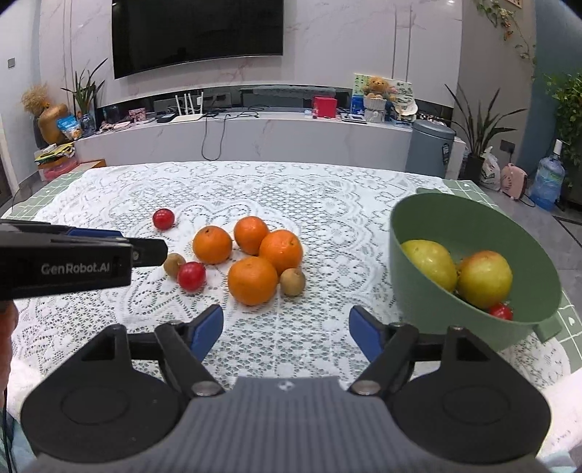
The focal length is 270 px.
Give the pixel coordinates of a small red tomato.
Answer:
(501, 312)

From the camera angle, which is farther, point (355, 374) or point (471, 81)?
point (471, 81)

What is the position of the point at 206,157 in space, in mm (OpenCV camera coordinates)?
(-513, -556, 1619)

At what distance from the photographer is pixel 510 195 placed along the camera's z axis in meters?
1.499

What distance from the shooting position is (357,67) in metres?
1.437

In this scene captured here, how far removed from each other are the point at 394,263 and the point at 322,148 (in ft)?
4.769

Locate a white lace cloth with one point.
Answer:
(327,203)

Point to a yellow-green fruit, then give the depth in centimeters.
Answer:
(431, 263), 22.1 centimeters

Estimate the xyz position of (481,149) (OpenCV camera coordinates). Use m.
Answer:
(1.346, -0.662, 1.448)

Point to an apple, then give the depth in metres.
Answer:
(485, 278), 0.217 metres

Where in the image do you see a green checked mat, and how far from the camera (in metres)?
(469, 185), 0.522 metres

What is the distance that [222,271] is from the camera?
296 mm

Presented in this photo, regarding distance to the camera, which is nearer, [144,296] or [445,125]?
[144,296]

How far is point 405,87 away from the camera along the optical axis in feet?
4.714

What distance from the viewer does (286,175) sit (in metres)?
0.511

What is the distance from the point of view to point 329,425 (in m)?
0.041

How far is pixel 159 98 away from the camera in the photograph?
1645 mm

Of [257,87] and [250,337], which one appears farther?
[257,87]

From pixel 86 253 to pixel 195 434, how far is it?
8.9 cm

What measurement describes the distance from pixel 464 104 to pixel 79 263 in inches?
84.35

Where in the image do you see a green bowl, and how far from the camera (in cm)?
(429, 302), 17.7 cm

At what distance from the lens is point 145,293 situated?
0.262 meters

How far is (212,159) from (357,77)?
107.3cm
